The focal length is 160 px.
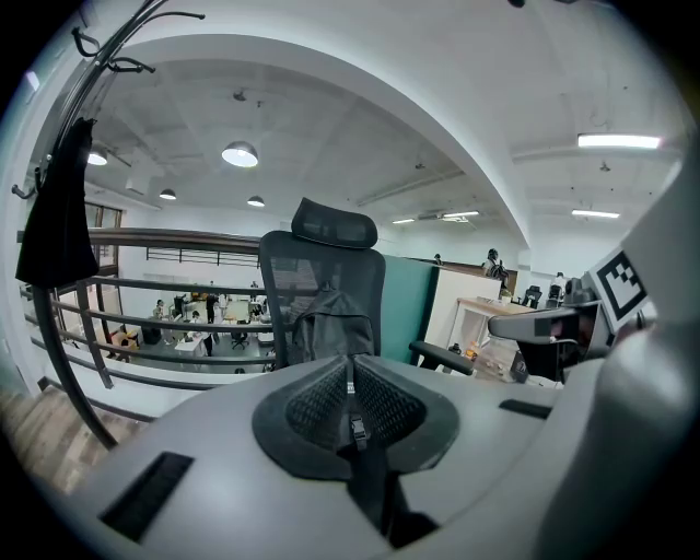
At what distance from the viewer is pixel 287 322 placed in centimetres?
47.8

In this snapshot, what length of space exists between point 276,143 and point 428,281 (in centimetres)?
393.1

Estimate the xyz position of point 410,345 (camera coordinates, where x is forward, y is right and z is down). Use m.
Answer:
(0.576, 0.242, 0.255)

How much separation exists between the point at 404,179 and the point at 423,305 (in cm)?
421.6

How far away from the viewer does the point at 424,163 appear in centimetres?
312.9

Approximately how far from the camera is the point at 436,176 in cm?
345.0

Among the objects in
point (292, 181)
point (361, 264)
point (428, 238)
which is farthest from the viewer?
point (428, 238)

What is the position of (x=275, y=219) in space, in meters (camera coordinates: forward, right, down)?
(4.847, -2.261, -1.857)

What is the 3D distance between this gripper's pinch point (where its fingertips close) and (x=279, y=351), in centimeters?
42.2

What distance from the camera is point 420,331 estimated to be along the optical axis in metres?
1.12

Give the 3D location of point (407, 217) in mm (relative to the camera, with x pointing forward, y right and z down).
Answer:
(5941, 2339, -2340)

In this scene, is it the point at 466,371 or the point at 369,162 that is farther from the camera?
the point at 369,162

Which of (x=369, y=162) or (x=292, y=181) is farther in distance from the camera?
(x=292, y=181)

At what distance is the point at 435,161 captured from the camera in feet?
9.70

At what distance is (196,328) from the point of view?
1.852 feet

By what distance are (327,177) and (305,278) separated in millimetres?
4771

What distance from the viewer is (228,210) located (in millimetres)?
4107

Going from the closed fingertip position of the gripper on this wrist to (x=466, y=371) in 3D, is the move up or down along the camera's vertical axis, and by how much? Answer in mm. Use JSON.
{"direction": "down", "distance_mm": 234}

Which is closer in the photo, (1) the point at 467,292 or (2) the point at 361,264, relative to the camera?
(2) the point at 361,264

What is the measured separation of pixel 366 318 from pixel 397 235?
7018mm

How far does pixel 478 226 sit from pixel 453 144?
16.589 ft

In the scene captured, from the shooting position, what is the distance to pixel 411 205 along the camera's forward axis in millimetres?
5291

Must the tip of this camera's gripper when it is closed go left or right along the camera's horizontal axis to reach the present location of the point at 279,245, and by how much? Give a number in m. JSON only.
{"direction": "left", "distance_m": 0.218}

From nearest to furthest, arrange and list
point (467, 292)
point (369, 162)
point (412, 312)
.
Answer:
1. point (412, 312)
2. point (467, 292)
3. point (369, 162)

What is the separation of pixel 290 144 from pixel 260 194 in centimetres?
192.6

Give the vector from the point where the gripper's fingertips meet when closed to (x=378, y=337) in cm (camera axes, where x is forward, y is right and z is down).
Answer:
(56.6, 13.0, 20.2)

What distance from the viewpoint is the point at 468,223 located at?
194.33 inches
